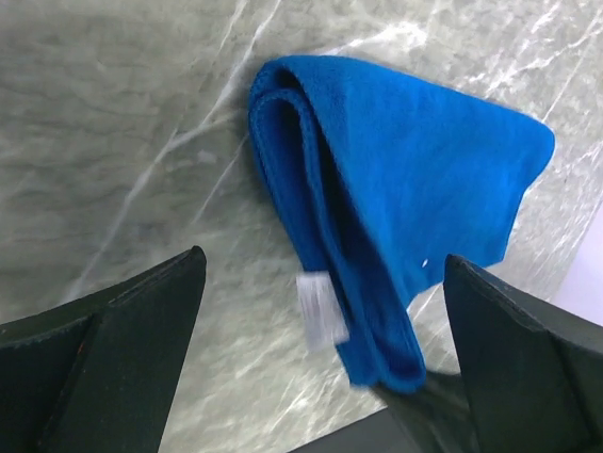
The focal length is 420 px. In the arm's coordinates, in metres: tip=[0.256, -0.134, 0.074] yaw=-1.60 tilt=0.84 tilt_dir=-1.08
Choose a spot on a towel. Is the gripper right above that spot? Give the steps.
Towel: pixel (391, 171)
Spot straight below the gripper: (228, 199)
Error right in the image ≈ 0.093 m
Error up in the image ≈ -0.007 m, ignoring height (the point only appears above the landing spot because of the viewpoint)
Image right, in the arm's axes = (cos(yaw), sin(yaw)) = (cos(-1.60), sin(-1.60)) = (-0.029, -1.000)
Image up, in the arm's axes = (-sin(yaw), cos(yaw)) = (1.000, -0.029)
Move = error right × image right + error up × image up = 0.093 × (-0.029, -1.000) + (-0.007) × (1.000, -0.029) = (-0.010, -0.093) m
Goal = tip + move = (0.256, -0.134) + (-0.010, -0.093) = (0.246, -0.227) m
Length of the move = √((-0.010)² + (-0.093)²) = 0.094 m
Lined up (within 0.02 m)? 0.094 ≥ 0.02, so no
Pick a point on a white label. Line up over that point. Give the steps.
White label: pixel (323, 316)
Spot straight below the gripper: (228, 199)
Error right in the image ≈ -0.003 m
Error up in the image ≈ -0.021 m
Image right, in the arm's axes = (cos(yaw), sin(yaw)) = (cos(-1.60), sin(-1.60)) = (-0.029, -1.000)
Image up, in the arm's axes = (-sin(yaw), cos(yaw)) = (1.000, -0.029)
Move = error right × image right + error up × image up = -0.003 × (-0.029, -1.000) + (-0.021) × (1.000, -0.029) = (-0.021, 0.004) m
Goal = tip + move = (0.256, -0.134) + (-0.021, 0.004) = (0.235, -0.130) m
Length of the move = √((-0.021)² + 0.004²) = 0.021 m
Lined up already (within 0.02 m)? 0.021 ≥ 0.02, so no
